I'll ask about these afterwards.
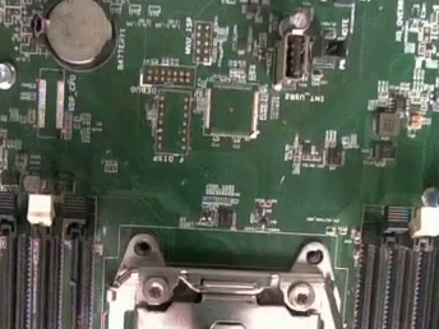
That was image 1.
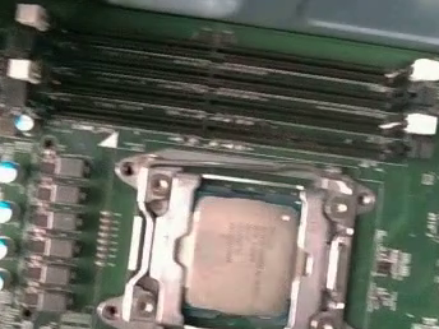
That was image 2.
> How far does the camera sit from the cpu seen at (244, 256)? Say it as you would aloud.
eight inches
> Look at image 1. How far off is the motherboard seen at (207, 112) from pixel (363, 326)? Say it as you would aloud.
three inches
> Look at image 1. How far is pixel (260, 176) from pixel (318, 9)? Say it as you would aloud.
two inches
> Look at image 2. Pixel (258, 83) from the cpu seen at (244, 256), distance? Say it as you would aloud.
three inches
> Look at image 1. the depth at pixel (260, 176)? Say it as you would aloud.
seven inches
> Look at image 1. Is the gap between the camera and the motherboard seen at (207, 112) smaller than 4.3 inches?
no
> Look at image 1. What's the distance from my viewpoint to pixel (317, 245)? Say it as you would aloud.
seven inches
